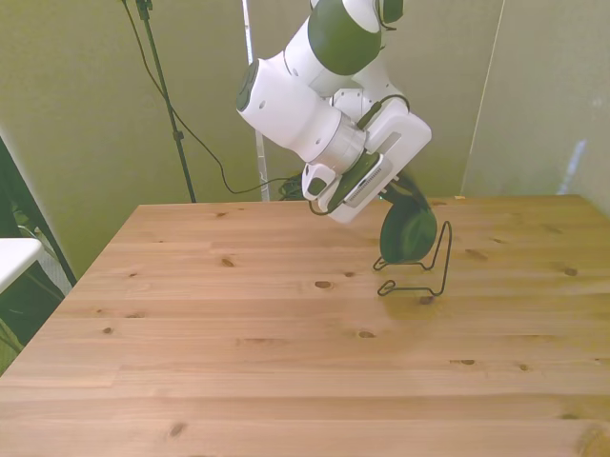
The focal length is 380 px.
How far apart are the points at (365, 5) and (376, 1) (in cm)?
6.1
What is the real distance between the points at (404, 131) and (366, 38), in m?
0.13
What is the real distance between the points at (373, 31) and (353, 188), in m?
0.21
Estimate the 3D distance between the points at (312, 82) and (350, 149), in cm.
10.5
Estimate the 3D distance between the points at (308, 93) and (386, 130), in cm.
11.9
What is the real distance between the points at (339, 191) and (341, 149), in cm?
9.0
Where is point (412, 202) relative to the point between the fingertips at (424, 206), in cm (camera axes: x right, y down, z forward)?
-2.6, -0.5, -2.0
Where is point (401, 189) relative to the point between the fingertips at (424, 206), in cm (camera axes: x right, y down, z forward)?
-4.7, -2.3, -3.5
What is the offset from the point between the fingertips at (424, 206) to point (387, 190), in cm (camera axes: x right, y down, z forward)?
-6.9, -2.2, -3.5
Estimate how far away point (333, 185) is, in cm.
55.7
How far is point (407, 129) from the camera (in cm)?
51.5
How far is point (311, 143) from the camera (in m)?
0.50
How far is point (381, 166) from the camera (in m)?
0.55
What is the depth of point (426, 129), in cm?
51.7
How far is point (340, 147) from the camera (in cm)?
50.4
